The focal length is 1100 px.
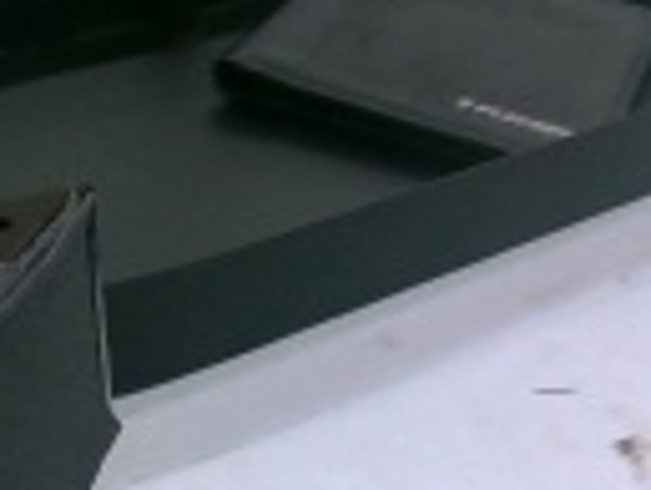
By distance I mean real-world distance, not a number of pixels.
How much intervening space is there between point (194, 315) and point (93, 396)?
0.12 m

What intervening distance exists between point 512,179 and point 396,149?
0.06m

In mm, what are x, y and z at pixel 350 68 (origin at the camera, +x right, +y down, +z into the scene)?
(8, -50, 310)

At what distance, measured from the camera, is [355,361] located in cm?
23.8

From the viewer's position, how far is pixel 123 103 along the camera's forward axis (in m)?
0.32

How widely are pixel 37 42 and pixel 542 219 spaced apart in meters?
0.17

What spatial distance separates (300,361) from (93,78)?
0.442 feet

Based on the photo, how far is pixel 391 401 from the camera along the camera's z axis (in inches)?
9.02

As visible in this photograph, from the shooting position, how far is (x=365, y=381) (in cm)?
23.3

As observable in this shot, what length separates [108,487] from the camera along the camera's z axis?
207 millimetres

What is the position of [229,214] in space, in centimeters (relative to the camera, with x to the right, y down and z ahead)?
(-2.4, -0.8, 27.8)

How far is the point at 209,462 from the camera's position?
0.701ft

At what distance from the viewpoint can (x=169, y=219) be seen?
10.83 inches

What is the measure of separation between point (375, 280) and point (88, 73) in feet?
0.43

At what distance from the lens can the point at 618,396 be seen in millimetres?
233

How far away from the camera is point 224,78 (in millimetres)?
313

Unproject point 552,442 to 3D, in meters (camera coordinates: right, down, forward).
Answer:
(0.046, 0.040, 0.221)
